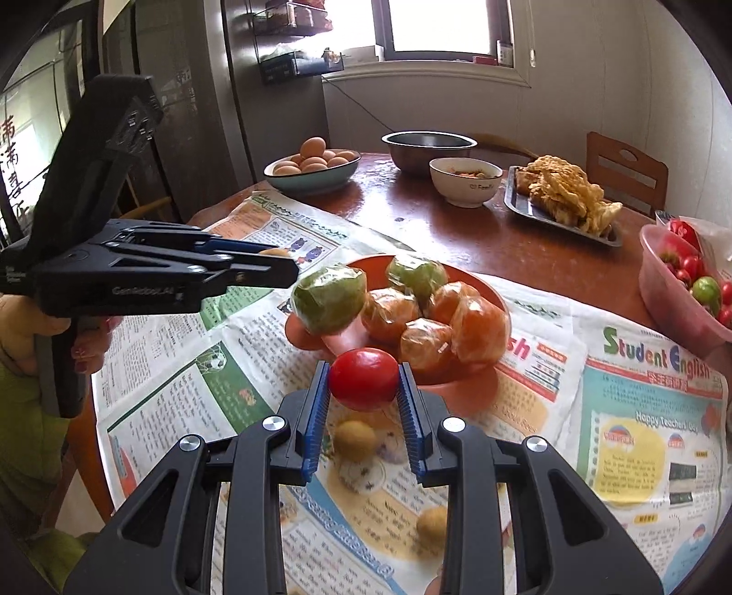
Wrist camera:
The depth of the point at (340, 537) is 0.119m.
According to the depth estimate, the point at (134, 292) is 0.083m from the camera.
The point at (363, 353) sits 0.116m from the camera.
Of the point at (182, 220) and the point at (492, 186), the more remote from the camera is the point at (182, 220).
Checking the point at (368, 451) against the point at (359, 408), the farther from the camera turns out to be the point at (368, 451).
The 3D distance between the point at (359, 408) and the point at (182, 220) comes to 1.306m.
